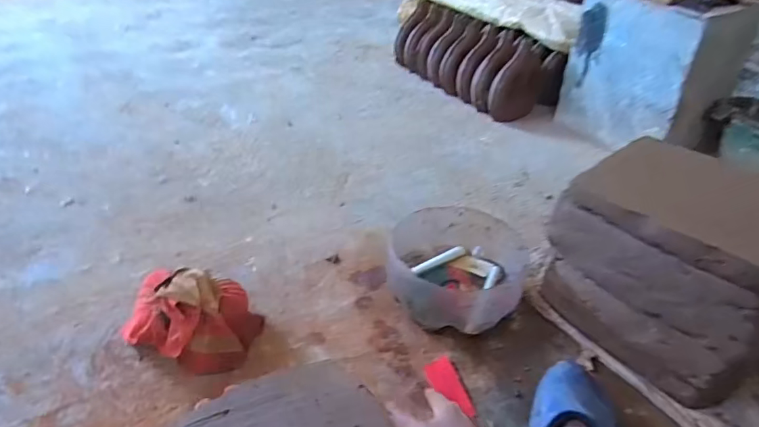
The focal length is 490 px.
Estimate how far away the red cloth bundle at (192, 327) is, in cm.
78.6
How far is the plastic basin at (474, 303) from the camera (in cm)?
89.7
